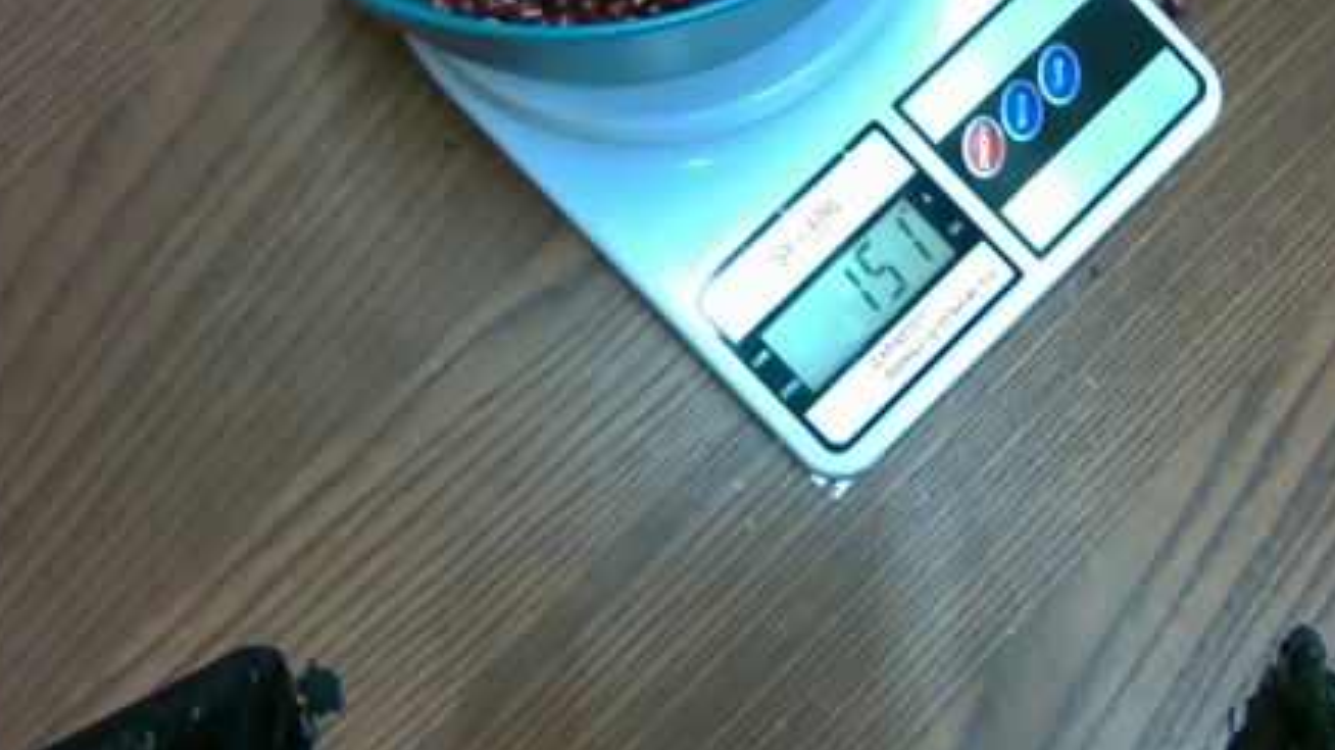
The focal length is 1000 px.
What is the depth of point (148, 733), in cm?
7.5
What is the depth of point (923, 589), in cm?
25.9
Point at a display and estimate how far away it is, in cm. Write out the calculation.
Position in the image: (871, 280)
Opposite edges: (787, 365), (930, 222)
Size in the image = sqrt((930 - 787)**2 + (365 - 222)**2) = 202 px
True size ~ 5.2 cm
Distance from the camera = focal length * true size / size in the image = 1000 * 5.2 / 202 = 25.7 cm
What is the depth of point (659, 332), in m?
0.270
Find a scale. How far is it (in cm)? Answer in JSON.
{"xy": [843, 194], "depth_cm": 25.5}
